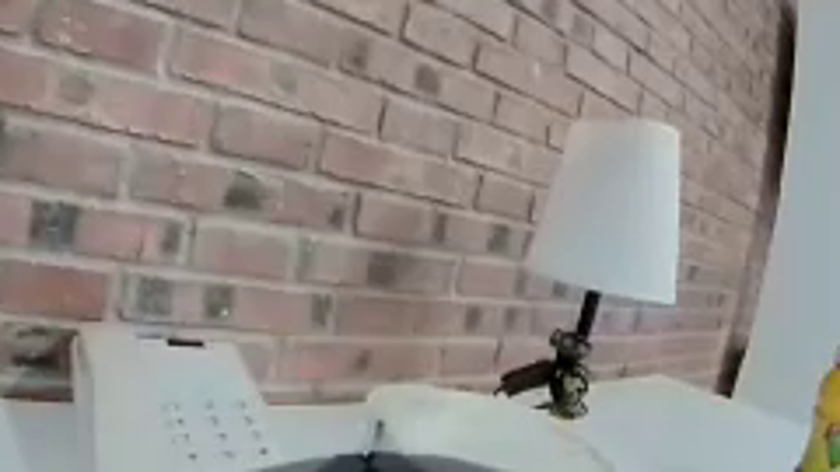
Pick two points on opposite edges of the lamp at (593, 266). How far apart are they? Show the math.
Physical size: about 14.2 cm
Edges: (531, 253), (672, 283)
Size in the image = sqrt((672 - 531)^2 + (283 - 253)^2) = 144 px
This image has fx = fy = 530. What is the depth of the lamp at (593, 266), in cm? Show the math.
Distance from the camera = focal length * physical size / size in the image = 530 * 14.2 / 144 = 52.3 cm
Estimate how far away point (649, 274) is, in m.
0.465
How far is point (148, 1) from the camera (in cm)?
44.4
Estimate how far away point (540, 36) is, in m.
0.744
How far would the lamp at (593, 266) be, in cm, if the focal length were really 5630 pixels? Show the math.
Distance from the camera = focal length * physical size / size in the image = 5630 * 14.2 / 144 = 555.2 cm
